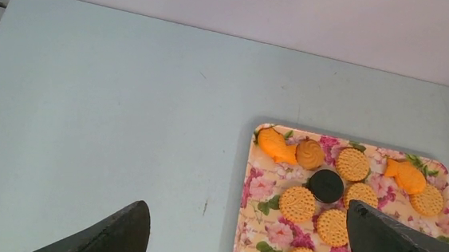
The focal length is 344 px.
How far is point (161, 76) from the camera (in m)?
0.48
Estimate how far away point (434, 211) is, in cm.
47.6
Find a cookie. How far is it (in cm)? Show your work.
Location: (332, 226)
Opposite edges: (330, 209), (333, 246)
Apparent size = √((333 - 330)² + (246 - 209)²) = 37 px
Physical size ≈ 4.6 cm
Distance from the camera = focal length × physical size / apparent size = 344 × 4.6 / 37 = 42.8 cm
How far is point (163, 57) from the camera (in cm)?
48.6
